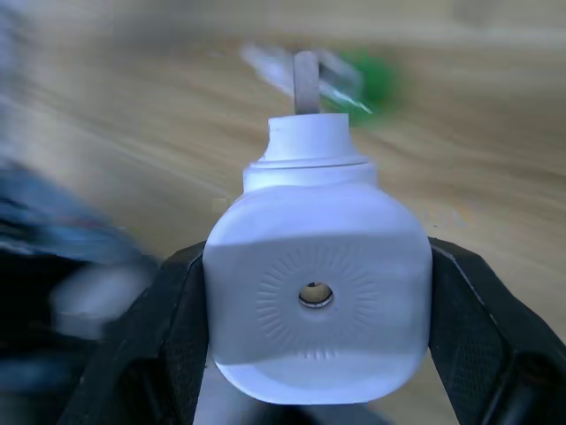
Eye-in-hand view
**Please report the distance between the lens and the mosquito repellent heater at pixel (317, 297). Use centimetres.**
about 8.6 centimetres

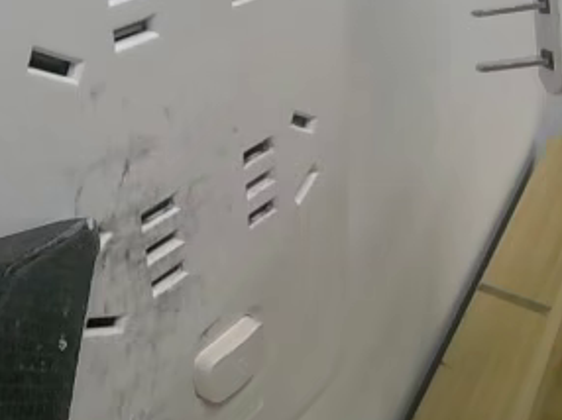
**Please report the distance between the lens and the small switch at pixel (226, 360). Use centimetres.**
about 15.7 centimetres

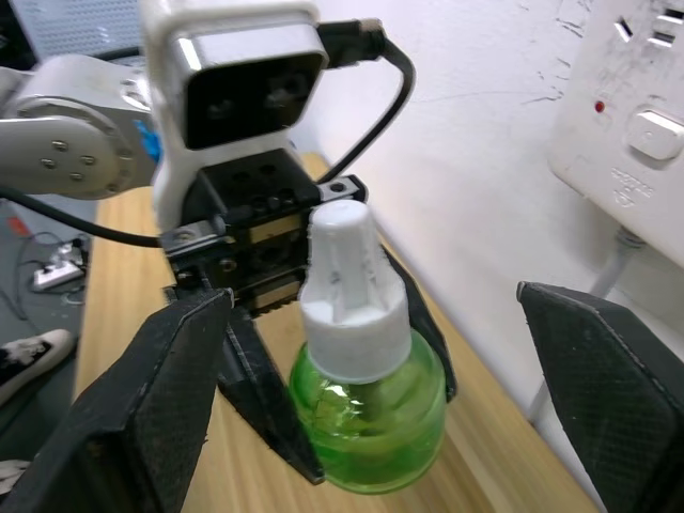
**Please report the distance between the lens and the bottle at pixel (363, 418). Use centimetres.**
about 10.9 centimetres

